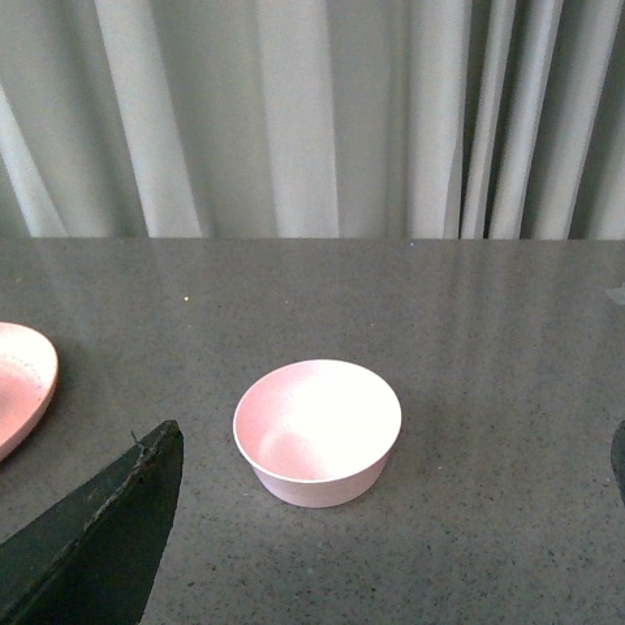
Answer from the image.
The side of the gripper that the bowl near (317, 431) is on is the left.
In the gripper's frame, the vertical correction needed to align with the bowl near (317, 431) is 218 mm down.
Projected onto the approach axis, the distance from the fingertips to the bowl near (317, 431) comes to 240 mm.
